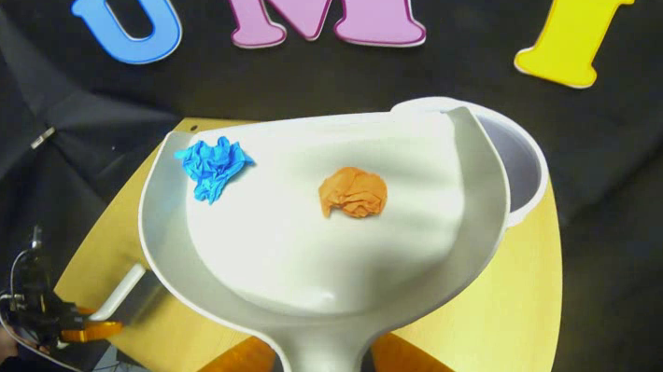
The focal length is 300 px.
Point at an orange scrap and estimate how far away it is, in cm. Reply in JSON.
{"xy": [355, 187], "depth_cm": 18.0}
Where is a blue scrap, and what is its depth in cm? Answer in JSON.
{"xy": [214, 164], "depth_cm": 19.1}
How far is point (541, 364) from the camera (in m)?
0.283
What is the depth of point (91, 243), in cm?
47.6
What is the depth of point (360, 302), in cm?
15.2
